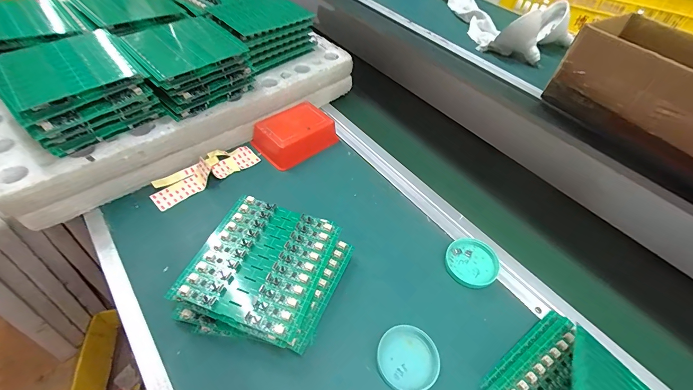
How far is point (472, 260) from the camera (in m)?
0.412
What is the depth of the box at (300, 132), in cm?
53.5
